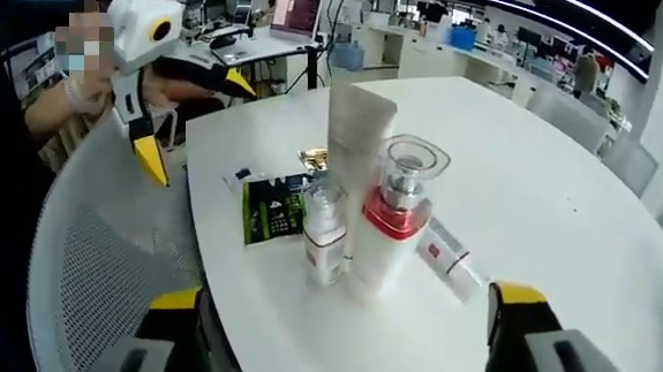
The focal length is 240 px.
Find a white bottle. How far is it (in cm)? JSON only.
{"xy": [324, 227], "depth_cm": 16.9}
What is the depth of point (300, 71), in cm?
202.4
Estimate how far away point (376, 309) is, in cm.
21.5
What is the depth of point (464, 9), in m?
3.927
